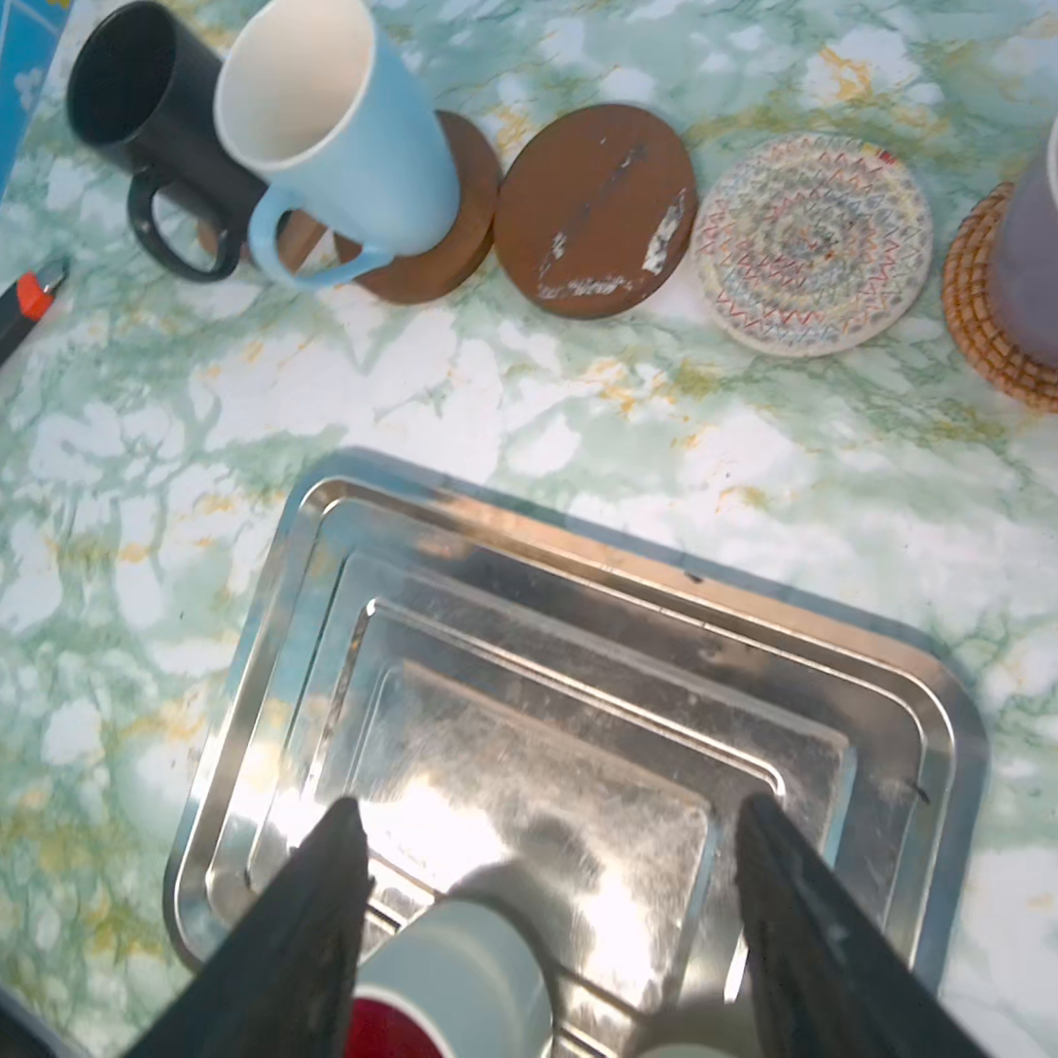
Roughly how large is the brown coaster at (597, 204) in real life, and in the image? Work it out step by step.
Physical span ≈ 11.0 cm
Edge pixels: (570, 316), (622, 105)
Span in pixels = √((622 - 570)² + (316 - 105)²) = 217 px
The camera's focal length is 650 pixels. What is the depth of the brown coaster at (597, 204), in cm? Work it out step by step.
Distance from the camera = focal length · physical span / span in pixels = 650 · 11.0 / 217 = 32.9 cm
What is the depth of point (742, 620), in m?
0.286
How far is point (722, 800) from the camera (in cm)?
27.9
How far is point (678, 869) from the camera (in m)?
0.280
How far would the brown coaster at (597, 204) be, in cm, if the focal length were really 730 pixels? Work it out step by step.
Distance from the camera = focal length · physical span / span in pixels = 730 · 11.0 / 217 = 37.0 cm
